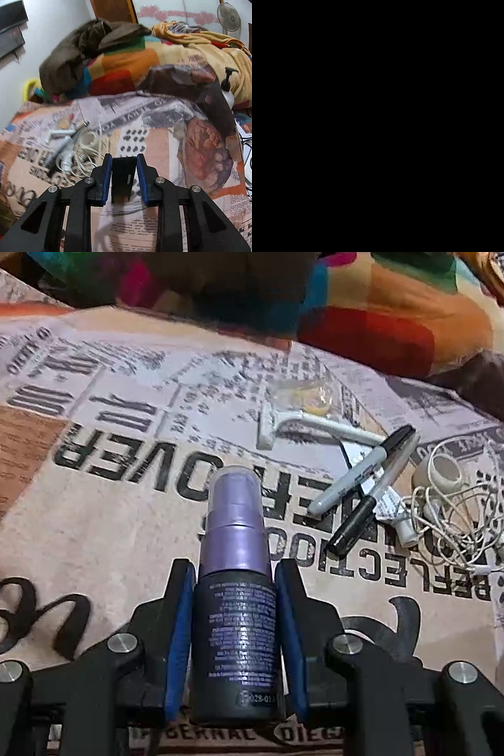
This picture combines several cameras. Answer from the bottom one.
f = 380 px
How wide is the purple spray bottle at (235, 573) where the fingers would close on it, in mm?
23
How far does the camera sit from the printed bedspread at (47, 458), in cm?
24.5
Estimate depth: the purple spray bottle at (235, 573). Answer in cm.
10.6
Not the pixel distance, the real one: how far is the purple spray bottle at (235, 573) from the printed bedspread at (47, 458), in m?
0.196
